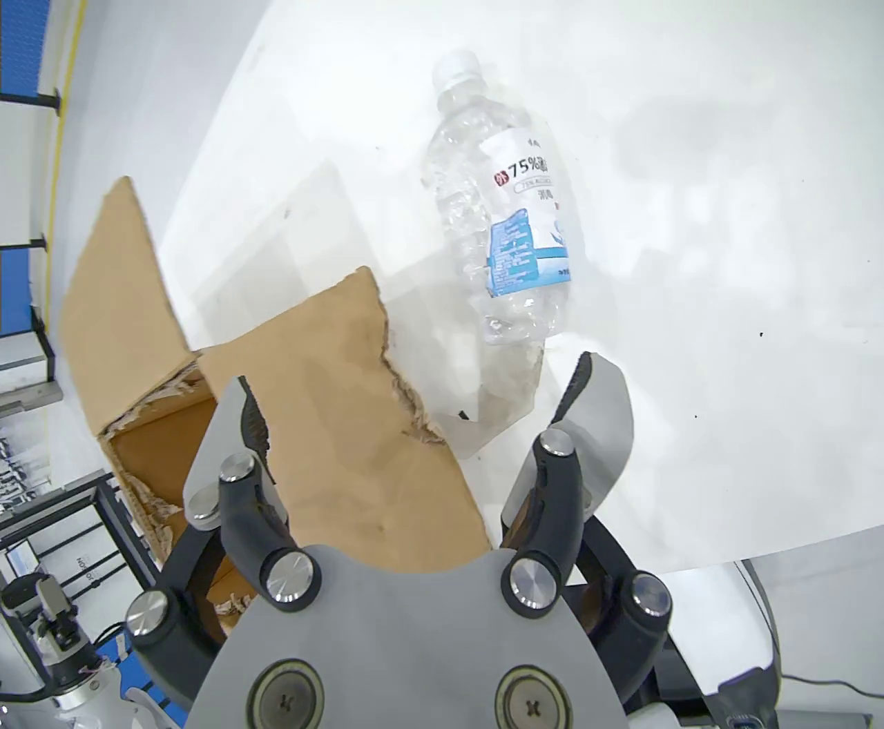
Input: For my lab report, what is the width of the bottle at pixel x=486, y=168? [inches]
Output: 3.0 inches.
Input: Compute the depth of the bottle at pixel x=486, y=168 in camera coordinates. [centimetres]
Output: 19.0 centimetres.
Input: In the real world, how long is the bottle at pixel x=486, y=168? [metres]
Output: 0.196 metres.
